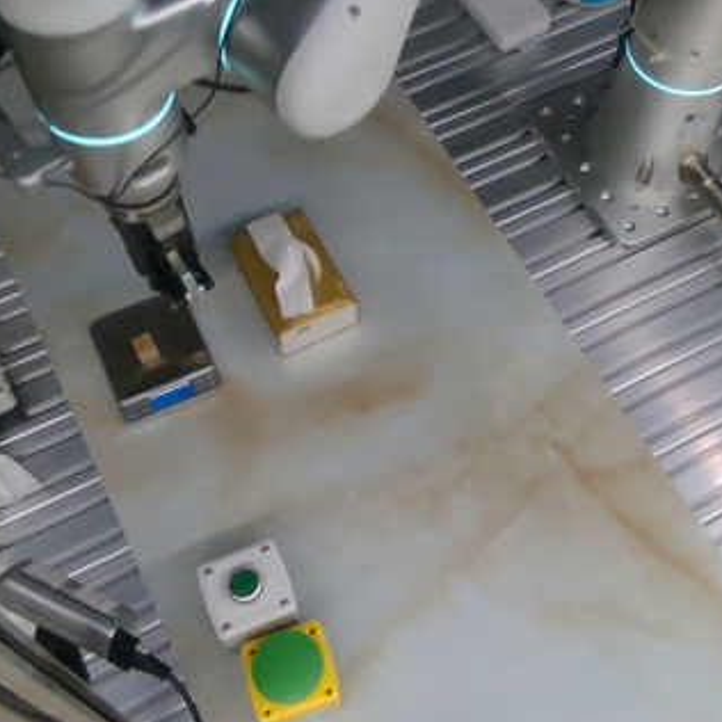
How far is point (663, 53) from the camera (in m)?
1.05
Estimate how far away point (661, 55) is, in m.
1.05
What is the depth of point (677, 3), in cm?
99.4
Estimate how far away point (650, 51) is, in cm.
105.9
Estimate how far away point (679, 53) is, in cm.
103.7
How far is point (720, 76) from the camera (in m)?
1.07
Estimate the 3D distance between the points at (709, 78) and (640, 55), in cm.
7.3
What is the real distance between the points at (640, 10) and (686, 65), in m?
0.07
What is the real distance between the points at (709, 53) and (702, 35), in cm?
2.7
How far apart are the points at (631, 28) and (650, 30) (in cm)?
4.0
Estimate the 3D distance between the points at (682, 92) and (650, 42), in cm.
6.6
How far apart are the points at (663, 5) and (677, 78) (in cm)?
8.5
